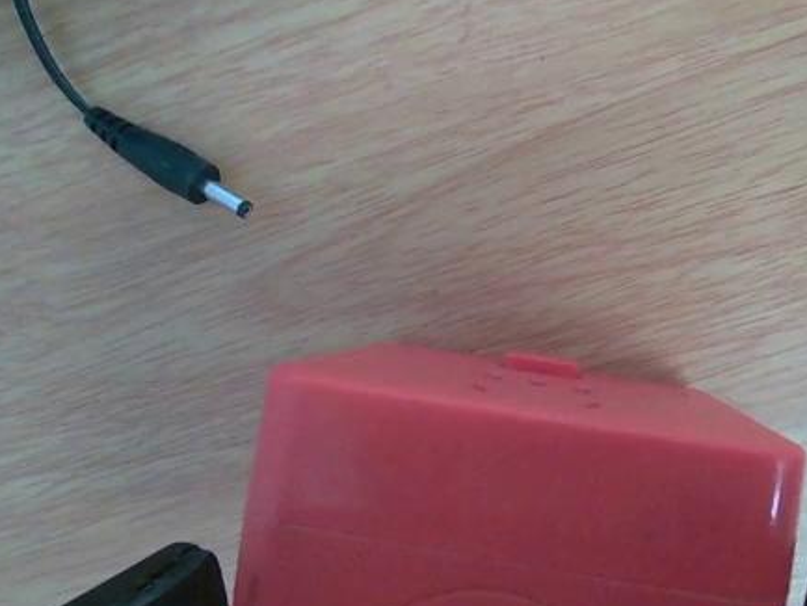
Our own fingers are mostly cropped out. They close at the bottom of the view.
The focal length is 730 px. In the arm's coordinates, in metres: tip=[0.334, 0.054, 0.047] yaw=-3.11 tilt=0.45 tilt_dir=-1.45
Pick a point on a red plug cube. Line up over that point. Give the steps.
Red plug cube: pixel (517, 502)
Spot straight below the gripper: (515, 586)
Offset right in the picture ≈ 0.002 m
Offset up in the picture ≈ 0.016 m
Picture right, in the arm's axes = (cos(yaw), sin(yaw)) = (cos(-3.11), sin(-3.11)) = (-1.000, -0.032)
Picture up, in the arm's axes = (-sin(yaw), cos(yaw)) = (0.032, -1.000)
Move = offset right × picture right + offset up × picture up = 0.002 × (-1.000, -0.032) + 0.016 × (0.032, -1.000) = (-0.001, -0.016) m
Target = tip + move = (0.334, 0.054) + (-0.001, -0.016) = (0.333, 0.038) m
Length of the move = √((-0.001)² + (-0.016)²) = 0.016 m
Lined up already (within 0.02 m)? 0.016 < 0.02, so yes
